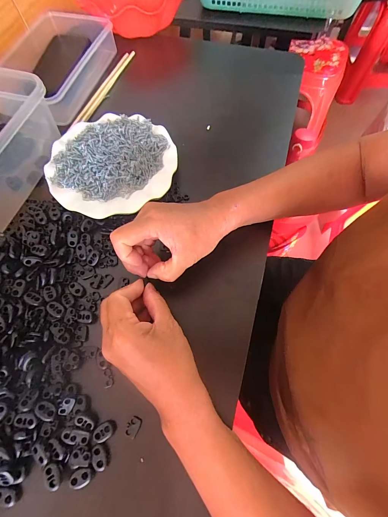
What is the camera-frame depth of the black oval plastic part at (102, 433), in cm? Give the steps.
Edges: (93, 441), (115, 423)
True size parallel to the image plane ≈ 2.8 cm
Size in the image = sqrt((115 - 93)^2 + (441 - 423)^2) = 28 px
Focal length ≈ 260 px
Distance from the camera = focal length * true size / size in the image = 260 * 2.8 / 28 = 26.0 cm
